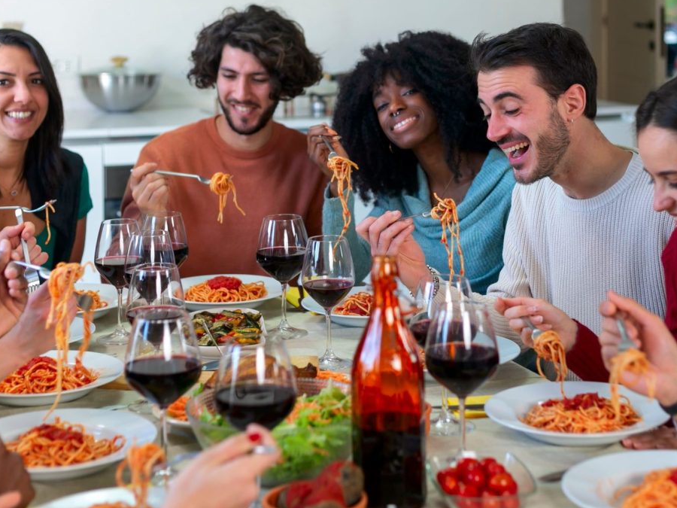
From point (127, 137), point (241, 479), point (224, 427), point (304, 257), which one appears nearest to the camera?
point (241, 479)

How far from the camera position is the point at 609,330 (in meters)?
1.54

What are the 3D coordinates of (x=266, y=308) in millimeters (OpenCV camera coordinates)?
(-194, 147, 2640)

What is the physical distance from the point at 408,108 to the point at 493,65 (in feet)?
2.15

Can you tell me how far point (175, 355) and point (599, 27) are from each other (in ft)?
20.7

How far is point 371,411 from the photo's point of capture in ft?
4.38

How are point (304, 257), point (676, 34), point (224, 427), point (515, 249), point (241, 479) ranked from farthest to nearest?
point (676, 34) → point (515, 249) → point (304, 257) → point (224, 427) → point (241, 479)

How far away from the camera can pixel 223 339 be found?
2.16m

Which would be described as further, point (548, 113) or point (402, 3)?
point (402, 3)

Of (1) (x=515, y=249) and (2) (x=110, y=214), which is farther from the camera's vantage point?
(2) (x=110, y=214)

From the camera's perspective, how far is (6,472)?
4.38ft

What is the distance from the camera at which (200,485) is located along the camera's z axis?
3.53 feet

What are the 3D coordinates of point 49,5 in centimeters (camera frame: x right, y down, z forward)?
(-161, -138, 546)

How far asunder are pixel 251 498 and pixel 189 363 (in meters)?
0.35

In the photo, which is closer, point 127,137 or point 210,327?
point 210,327

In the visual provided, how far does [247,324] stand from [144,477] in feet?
3.44

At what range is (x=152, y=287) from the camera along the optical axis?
1.95 m

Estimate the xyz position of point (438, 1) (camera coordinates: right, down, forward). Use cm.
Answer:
(56, -142, 543)

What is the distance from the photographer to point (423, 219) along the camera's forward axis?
10.1 ft

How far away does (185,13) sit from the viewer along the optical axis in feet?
18.0

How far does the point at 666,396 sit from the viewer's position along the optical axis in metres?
1.43

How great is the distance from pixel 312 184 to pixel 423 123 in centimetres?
57

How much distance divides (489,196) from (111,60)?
3.10m
